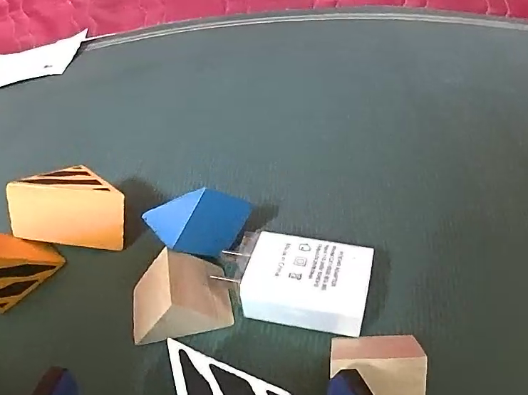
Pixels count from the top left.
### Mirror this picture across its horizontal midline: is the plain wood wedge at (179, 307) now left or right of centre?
left

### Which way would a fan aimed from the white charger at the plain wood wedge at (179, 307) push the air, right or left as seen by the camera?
left

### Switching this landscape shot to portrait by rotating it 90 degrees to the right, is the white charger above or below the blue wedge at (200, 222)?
below

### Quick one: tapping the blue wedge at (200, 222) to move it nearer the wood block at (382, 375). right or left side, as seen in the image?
left

